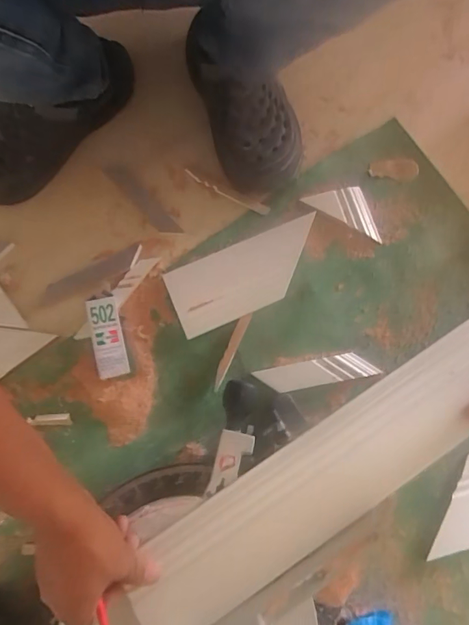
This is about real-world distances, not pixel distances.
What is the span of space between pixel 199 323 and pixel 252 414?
0.14 metres

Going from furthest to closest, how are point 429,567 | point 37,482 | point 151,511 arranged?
point 429,567 → point 151,511 → point 37,482

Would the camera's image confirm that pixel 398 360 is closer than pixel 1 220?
Yes

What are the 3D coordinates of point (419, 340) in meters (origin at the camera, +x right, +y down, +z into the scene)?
(0.253, 0.039, 0.563)

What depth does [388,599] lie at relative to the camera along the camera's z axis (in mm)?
496

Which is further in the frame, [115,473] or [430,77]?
[430,77]

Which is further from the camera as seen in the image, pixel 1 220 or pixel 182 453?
pixel 1 220

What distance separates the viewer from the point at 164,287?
1.937 feet

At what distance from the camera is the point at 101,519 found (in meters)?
0.38

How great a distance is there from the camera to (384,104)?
63.3cm

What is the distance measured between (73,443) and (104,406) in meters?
0.06

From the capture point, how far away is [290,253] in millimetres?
581

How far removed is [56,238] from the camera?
23.67 inches

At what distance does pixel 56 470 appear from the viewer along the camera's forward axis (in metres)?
0.35

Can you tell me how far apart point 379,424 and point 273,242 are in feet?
0.90

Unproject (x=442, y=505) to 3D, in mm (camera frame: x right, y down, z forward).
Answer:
(256, 239, 512)

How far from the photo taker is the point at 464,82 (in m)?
0.64

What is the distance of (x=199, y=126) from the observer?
0.64 meters

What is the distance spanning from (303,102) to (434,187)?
23.5cm

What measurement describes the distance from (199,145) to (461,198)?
1.301 feet

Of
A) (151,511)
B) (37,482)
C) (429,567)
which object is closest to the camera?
(37,482)

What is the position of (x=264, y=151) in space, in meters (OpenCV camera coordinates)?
(0.040, -0.219, 0.566)

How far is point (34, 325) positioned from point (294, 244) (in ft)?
1.22
